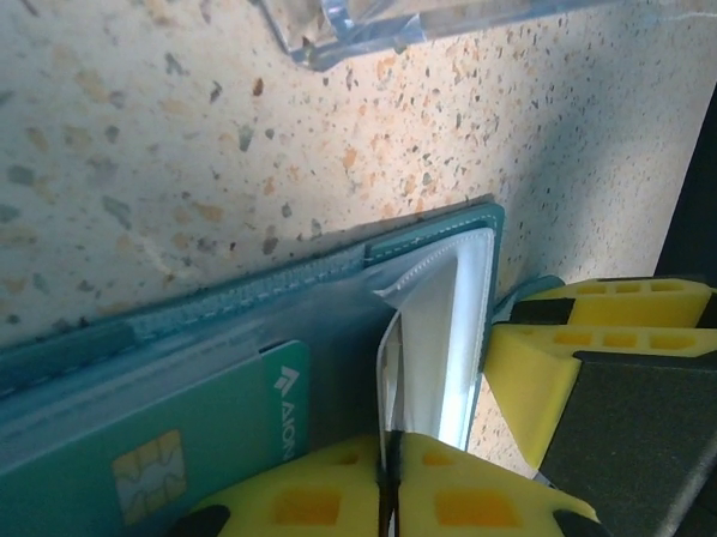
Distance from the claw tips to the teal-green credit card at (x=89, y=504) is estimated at 0.053 m.
